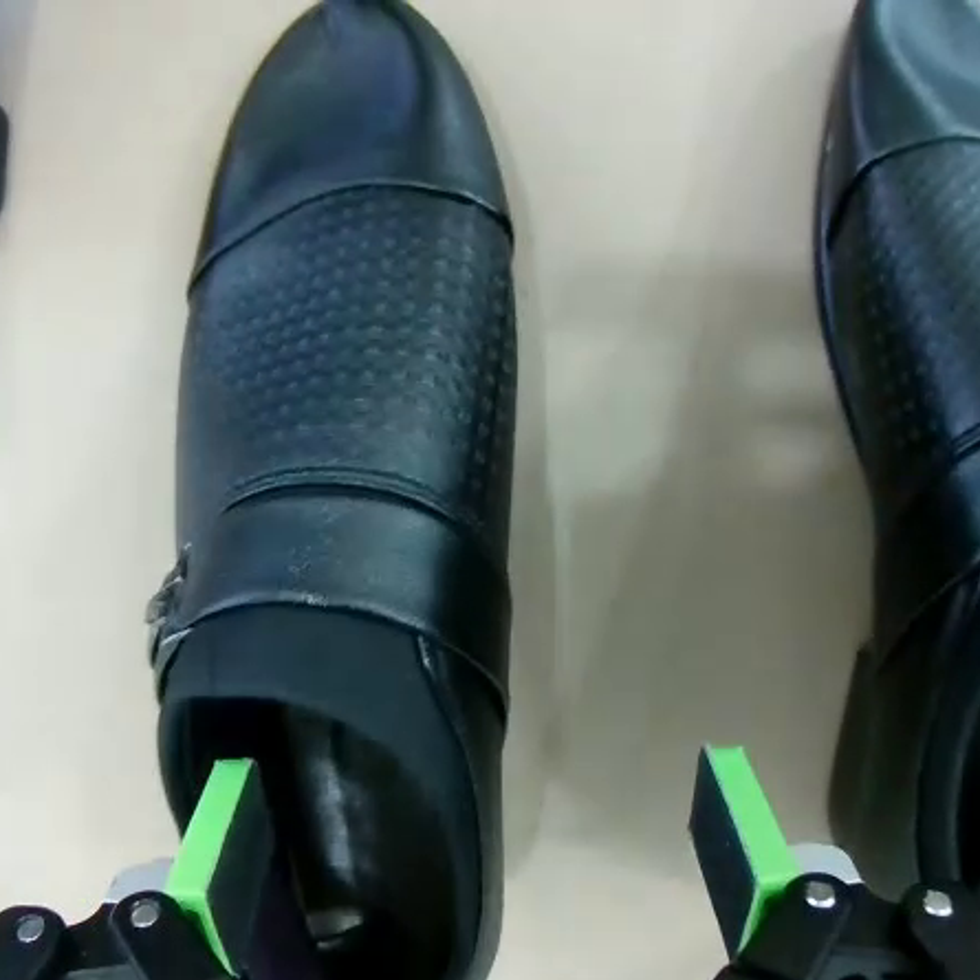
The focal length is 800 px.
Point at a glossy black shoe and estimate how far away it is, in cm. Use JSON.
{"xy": [333, 606], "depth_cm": 13.7}
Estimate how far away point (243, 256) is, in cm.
18.2
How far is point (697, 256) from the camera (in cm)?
20.2
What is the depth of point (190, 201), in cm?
21.4
